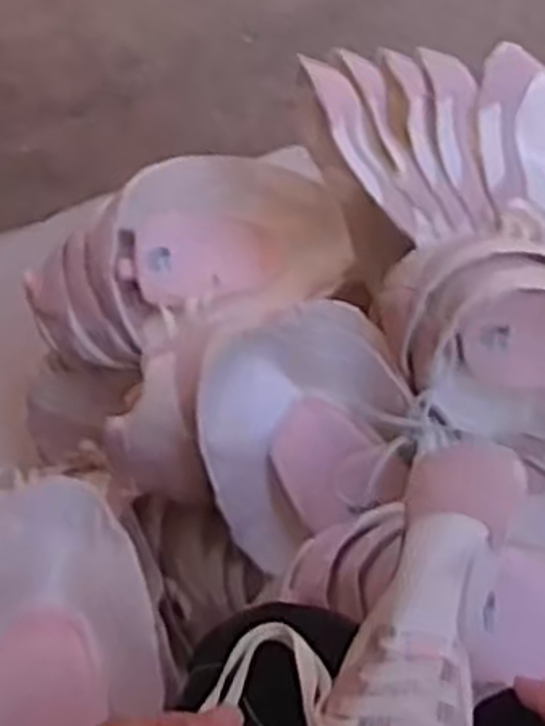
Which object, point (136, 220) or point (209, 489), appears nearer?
point (209, 489)

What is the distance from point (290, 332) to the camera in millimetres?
730

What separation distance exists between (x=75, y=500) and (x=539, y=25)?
92.3 cm

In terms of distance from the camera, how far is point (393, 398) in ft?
2.352

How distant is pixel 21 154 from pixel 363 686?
91.1cm

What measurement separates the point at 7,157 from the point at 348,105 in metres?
0.592

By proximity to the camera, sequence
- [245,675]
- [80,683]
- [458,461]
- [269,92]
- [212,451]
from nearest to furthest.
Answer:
[458,461] < [245,675] < [80,683] < [212,451] < [269,92]

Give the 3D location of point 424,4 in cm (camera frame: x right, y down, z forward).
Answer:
(18.5, -43.5, 124.1)

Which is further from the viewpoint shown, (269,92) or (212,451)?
(269,92)

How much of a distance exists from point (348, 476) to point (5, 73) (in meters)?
0.788

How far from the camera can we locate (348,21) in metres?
1.227

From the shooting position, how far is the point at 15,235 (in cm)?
112.7

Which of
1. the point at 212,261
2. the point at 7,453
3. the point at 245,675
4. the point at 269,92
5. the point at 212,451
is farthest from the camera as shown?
the point at 269,92

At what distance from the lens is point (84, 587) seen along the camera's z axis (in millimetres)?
596

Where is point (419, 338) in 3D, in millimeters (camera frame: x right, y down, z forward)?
(101, -16, 691)

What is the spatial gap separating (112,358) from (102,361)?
0.042ft

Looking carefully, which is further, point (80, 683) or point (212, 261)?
point (212, 261)

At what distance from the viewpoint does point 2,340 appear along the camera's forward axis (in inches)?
42.81

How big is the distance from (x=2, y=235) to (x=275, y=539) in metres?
0.552

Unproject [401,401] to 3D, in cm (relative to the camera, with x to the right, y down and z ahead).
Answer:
(9.2, 2.8, 71.4)

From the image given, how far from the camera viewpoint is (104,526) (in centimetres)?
60.4

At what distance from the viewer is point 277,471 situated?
0.744 meters

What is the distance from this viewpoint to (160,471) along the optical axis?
2.475 feet
